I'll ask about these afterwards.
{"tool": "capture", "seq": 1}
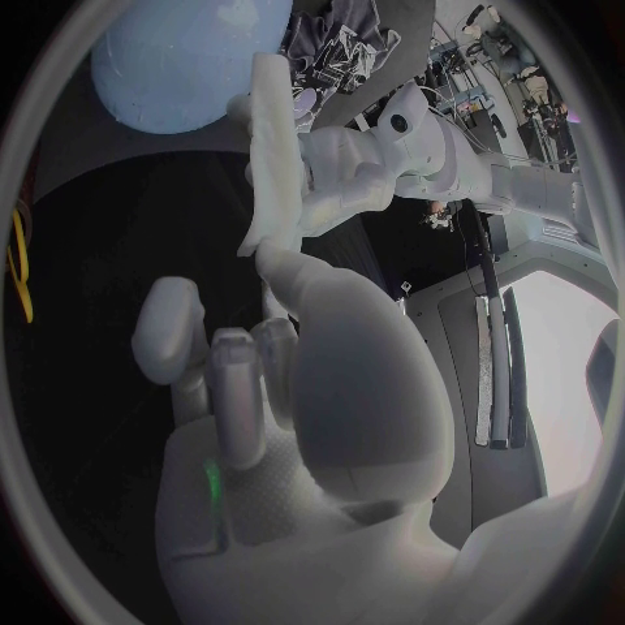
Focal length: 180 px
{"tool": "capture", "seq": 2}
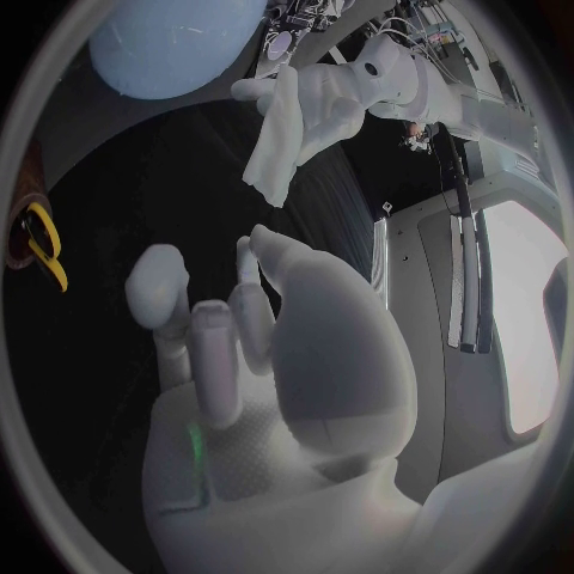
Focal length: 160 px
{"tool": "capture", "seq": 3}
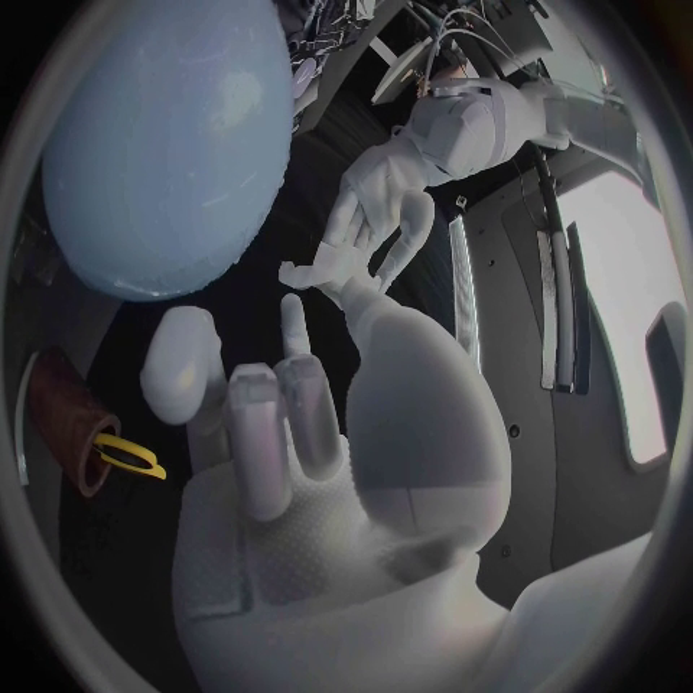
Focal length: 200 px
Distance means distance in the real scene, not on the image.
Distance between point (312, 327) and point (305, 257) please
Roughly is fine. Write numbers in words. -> twenty-two centimetres
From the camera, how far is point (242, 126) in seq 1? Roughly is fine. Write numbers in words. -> thirty-one centimetres
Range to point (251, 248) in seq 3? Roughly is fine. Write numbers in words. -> sixty centimetres
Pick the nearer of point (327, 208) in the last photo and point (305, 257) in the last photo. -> point (305, 257) in the last photo
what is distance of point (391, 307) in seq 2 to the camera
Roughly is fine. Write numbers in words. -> one hundred forty-two centimetres
